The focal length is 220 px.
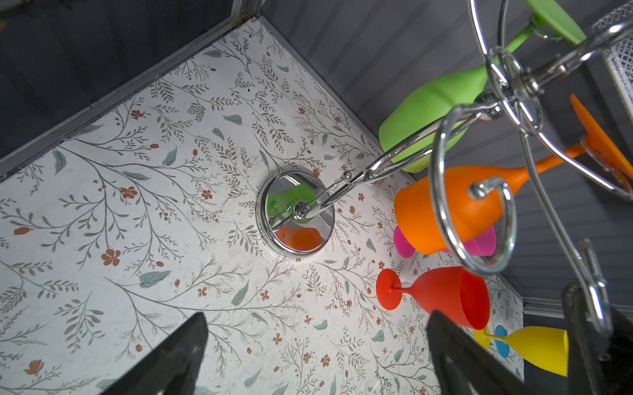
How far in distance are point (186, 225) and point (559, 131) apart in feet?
2.132

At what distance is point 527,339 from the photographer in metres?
0.497

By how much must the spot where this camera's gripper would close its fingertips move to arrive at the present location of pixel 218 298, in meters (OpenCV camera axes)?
(-0.137, 0.080, 0.214)

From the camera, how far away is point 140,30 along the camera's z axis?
312 mm

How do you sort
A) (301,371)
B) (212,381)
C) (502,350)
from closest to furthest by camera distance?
(212,381), (301,371), (502,350)

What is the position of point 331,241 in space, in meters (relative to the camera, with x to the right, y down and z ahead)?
(0.028, 0.078, 0.426)

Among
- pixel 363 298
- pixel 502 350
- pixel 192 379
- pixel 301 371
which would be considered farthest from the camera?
pixel 502 350

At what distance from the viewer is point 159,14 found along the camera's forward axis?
323 millimetres

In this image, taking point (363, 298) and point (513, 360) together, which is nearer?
point (363, 298)

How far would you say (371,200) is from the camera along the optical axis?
19.91 inches

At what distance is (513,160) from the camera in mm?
476

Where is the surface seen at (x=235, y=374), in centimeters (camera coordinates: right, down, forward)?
(-10.9, 22.1, 29.7)

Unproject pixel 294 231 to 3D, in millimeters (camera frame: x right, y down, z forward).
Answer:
(-38, 54, 372)

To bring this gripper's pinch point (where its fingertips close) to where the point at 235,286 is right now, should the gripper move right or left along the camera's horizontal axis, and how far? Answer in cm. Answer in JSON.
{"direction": "left", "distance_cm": 11.7}

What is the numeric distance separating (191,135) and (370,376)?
1.602ft

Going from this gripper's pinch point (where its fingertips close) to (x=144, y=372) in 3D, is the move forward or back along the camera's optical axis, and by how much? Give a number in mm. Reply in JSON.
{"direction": "back", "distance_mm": 30}

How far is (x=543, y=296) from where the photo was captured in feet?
2.424

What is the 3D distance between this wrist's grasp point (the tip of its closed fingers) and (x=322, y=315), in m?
0.318

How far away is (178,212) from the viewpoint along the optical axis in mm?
309

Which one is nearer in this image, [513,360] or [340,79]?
[340,79]

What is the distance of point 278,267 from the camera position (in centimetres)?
36.2

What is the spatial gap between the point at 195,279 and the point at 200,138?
19.8 centimetres

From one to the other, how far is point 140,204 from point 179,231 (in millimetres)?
57

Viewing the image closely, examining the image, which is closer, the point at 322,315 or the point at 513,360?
the point at 322,315

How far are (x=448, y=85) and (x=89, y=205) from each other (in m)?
0.425

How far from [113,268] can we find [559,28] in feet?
1.538

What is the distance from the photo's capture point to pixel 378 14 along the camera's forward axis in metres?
0.404
